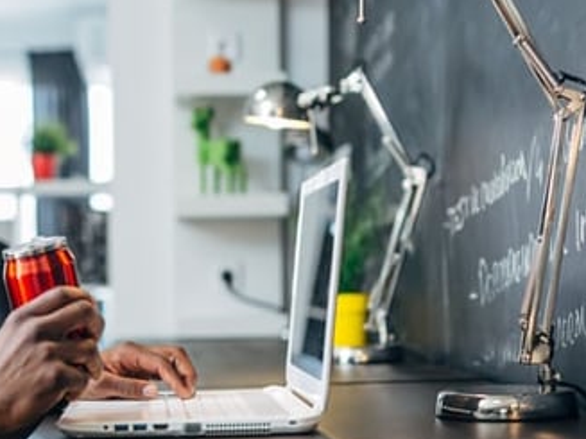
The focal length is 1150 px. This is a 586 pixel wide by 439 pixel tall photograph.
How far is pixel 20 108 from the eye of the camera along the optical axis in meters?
8.47

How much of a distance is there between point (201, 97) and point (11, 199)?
16.3 feet

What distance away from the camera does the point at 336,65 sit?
350 cm

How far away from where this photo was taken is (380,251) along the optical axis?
282cm

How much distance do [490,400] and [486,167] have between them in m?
0.66

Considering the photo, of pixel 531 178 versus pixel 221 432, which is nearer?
pixel 221 432

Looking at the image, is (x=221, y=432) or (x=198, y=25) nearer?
(x=221, y=432)

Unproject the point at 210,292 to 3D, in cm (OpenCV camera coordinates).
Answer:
(-26, 23, 356)

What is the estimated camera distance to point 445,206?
216cm

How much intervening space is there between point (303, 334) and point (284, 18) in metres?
2.27

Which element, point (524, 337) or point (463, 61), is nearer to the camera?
point (524, 337)

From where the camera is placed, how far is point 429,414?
4.44 feet

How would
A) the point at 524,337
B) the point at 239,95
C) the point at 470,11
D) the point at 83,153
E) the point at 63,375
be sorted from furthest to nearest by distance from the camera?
the point at 83,153 → the point at 239,95 → the point at 470,11 → the point at 524,337 → the point at 63,375

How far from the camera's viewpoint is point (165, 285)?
3591 millimetres

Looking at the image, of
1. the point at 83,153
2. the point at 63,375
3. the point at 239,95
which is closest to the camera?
the point at 63,375

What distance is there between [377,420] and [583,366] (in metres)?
0.27

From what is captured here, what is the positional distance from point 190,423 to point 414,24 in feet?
4.60

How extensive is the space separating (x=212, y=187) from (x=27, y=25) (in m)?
5.22

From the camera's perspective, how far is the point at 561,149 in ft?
4.67

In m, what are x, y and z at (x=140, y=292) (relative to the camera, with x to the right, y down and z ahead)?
(-0.48, 0.23, 3.58)

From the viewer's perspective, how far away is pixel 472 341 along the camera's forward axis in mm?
1953

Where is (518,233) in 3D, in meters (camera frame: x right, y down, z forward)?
(0.32, 0.02, 1.70)

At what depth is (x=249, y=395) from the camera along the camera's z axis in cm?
153
